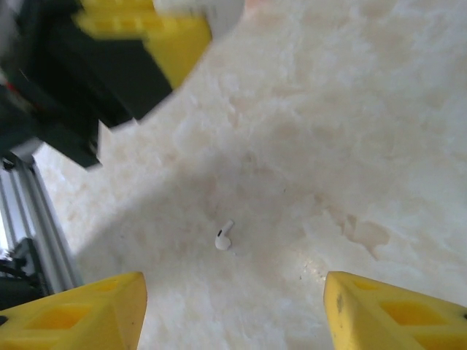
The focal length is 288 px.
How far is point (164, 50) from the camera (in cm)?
14.4
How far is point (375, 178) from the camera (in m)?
0.27
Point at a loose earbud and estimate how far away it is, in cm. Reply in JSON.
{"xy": [223, 237], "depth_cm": 30.2}
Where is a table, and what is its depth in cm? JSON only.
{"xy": [350, 109], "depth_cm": 30.8}
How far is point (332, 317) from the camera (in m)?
0.09
